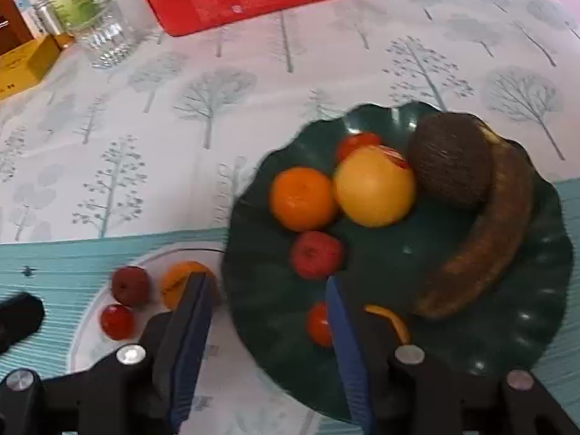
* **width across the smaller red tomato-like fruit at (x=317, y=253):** 3.4 centimetres
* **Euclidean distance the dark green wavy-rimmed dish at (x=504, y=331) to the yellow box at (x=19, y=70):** 73.3 centimetres
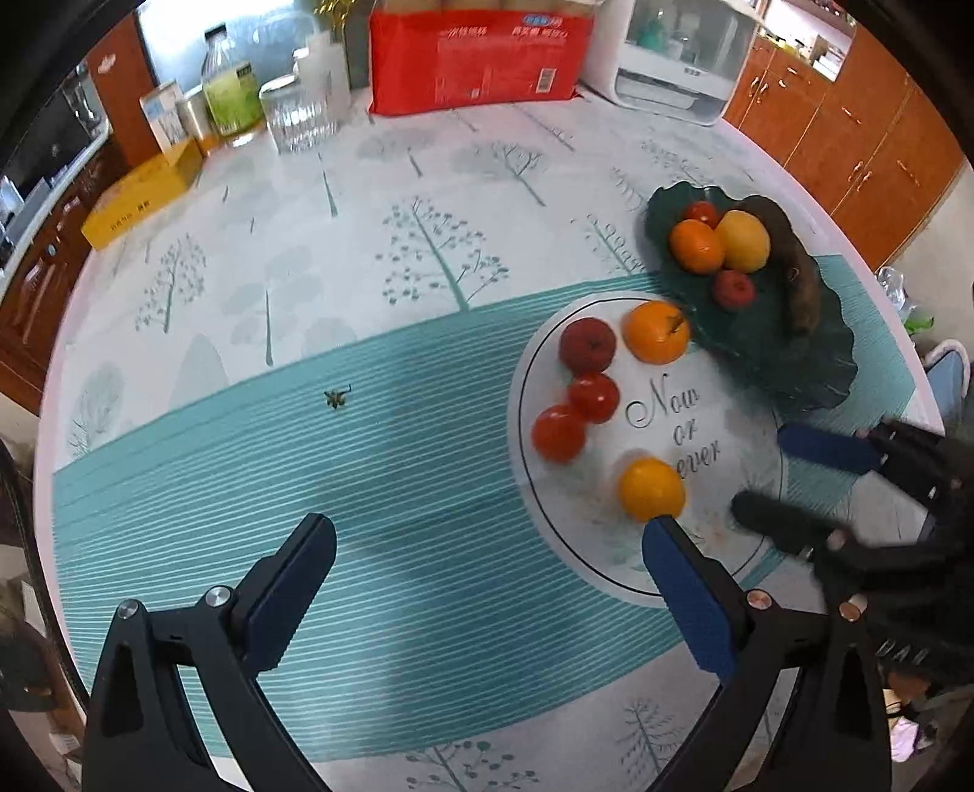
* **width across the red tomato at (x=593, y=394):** 2.7 centimetres
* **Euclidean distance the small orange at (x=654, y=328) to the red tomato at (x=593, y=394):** 5.7 centimetres
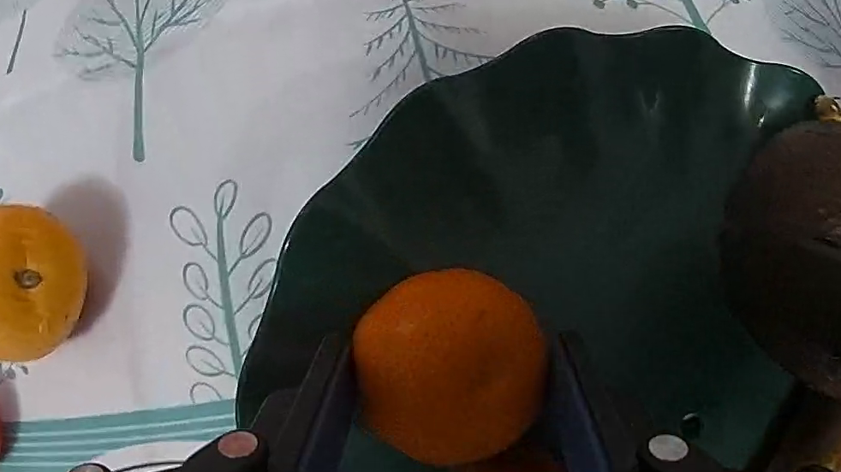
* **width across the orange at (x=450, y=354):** 4.0 centimetres
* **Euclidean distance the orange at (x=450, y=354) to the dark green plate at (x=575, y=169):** 7.8 centimetres
